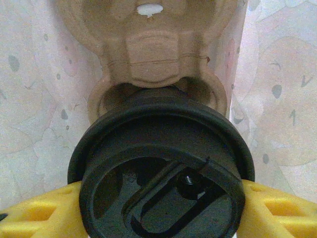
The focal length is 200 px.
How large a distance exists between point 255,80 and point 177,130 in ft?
0.23

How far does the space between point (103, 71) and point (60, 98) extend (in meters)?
0.03

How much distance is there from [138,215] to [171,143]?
3.6 cm

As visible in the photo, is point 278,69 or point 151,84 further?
point 151,84

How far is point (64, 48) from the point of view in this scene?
12.5 centimetres

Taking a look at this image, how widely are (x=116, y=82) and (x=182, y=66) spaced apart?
47 mm

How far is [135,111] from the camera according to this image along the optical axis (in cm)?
7.7

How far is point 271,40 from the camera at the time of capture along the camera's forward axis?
0.324 ft

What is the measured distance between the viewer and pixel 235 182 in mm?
71

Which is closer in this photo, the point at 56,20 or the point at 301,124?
the point at 301,124

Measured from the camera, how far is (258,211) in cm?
6.8

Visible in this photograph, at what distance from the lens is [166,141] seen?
0.226 ft

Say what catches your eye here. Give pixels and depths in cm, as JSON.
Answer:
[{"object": "brown pulp carrier", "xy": [153, 54], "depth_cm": 12.3}, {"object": "takeout coffee", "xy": [161, 168], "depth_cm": 7.4}]

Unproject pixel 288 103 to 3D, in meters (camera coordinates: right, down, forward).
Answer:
(0.063, -0.007, 0.094)

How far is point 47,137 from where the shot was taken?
0.363 feet

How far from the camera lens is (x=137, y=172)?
7.6 centimetres

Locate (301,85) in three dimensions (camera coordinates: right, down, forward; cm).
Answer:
(6.4, -1.5, 8.6)

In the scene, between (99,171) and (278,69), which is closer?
(99,171)
